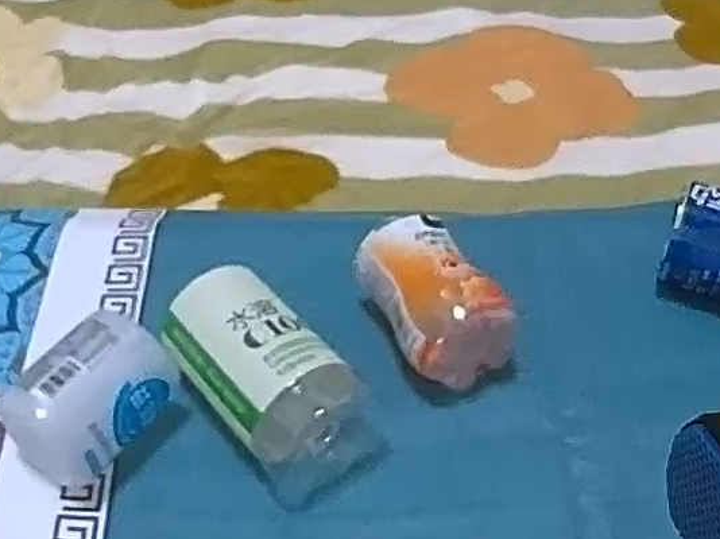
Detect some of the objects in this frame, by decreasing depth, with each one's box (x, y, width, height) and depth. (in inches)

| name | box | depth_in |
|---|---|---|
| clear plastic bottle | [355, 214, 161, 178] | 15.7 |
| clear plastic bottle | [160, 265, 222, 243] | 14.3 |

